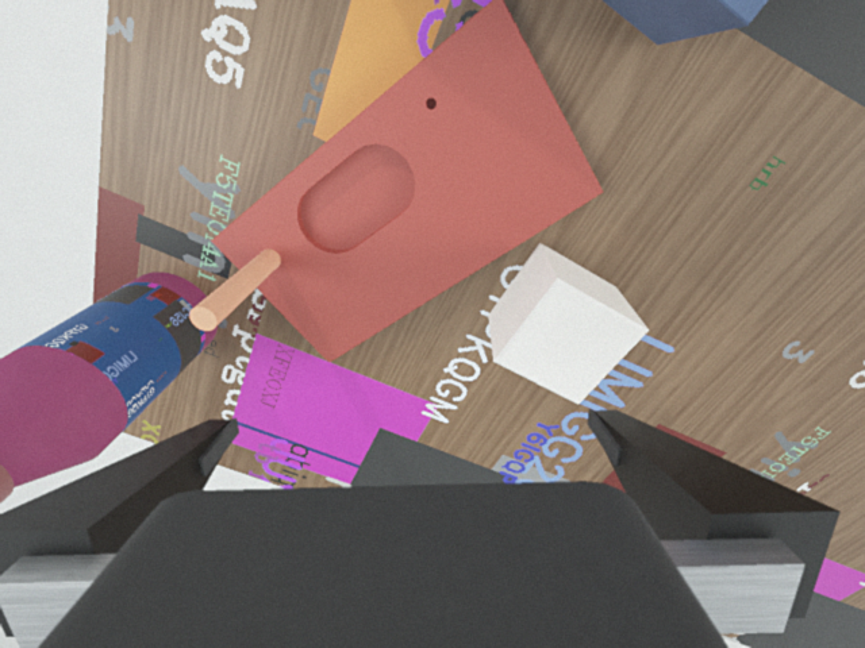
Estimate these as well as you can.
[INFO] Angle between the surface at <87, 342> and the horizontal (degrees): 90 deg
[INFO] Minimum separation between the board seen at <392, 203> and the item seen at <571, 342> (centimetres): 0.8 cm
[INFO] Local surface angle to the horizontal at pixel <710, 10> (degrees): 90 deg
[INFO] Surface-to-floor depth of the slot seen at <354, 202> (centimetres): 0.6 cm
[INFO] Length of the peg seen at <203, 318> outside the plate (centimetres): 6.9 cm
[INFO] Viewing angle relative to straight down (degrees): 29 deg
